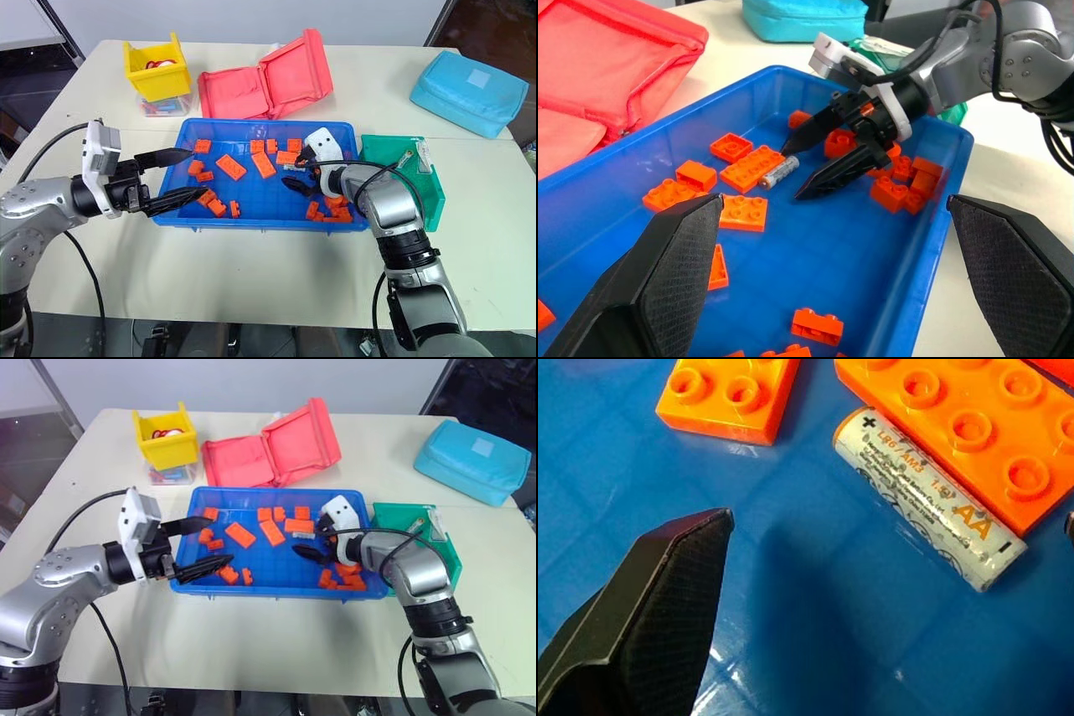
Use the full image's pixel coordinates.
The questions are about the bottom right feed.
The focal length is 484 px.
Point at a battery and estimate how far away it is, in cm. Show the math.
Pixel: (928, 499)
Opposite edges: (849, 416), (1003, 570)
Apparent span = sqrt((1003 - 849)^2 + (570 - 416)^2) = 218 px
True span ≈ 4.7 cm
Distance from the camera = focal length * true span / apparent span = 484 * 4.7 / 218 = 10.4 cm
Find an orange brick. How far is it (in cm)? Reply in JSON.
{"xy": [978, 424], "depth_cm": 10.9}
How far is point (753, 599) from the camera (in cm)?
10.9
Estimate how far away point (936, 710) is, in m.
0.095
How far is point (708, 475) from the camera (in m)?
0.122
